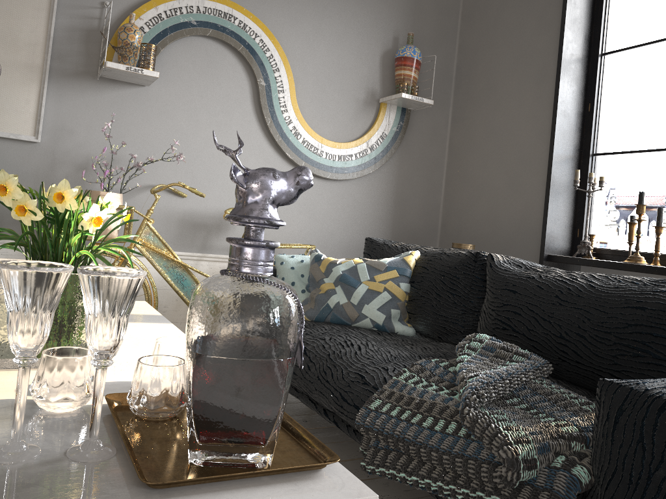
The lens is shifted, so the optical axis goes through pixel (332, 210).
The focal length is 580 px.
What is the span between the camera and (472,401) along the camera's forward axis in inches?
52.6

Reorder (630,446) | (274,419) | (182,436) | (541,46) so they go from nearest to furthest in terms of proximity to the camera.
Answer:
(274,419)
(182,436)
(630,446)
(541,46)

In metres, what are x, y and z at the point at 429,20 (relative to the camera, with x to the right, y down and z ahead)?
(0.68, -1.34, 4.05)

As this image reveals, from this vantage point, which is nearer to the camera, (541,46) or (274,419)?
(274,419)

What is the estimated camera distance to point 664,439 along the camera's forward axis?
983mm

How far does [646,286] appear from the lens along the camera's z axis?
1.67 metres

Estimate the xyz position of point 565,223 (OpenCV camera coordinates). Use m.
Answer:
(1.34, 0.07, 3.32)

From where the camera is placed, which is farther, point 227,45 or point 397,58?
point 397,58

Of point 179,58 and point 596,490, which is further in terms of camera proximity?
point 179,58

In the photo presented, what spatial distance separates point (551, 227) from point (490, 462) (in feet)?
7.56

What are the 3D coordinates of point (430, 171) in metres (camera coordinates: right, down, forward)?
(0.69, -0.28, 4.08)

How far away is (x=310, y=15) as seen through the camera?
3.60 meters

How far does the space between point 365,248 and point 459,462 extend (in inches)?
67.3

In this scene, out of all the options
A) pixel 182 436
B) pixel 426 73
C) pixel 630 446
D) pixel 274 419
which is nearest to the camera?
pixel 274 419

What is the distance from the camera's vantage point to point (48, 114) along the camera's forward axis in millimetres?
2914

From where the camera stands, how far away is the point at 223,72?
11.0 feet

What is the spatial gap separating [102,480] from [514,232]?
3.18 m

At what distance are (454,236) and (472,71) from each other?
3.78ft

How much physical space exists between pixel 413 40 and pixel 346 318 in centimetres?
220

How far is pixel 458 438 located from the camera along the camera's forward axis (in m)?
1.31

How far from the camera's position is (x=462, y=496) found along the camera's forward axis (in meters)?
1.22

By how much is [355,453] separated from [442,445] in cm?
89

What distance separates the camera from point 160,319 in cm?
162
